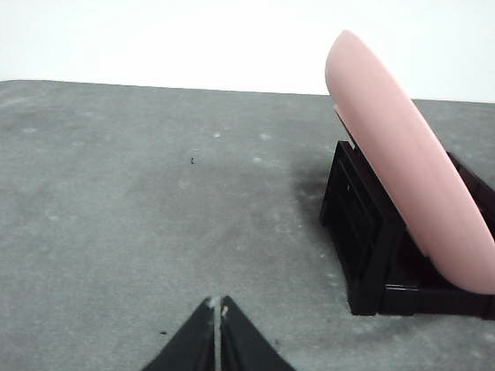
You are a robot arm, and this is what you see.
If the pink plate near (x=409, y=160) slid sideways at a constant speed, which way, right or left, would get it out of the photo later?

Left.

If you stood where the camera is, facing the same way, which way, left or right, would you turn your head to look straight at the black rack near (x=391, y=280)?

Right.

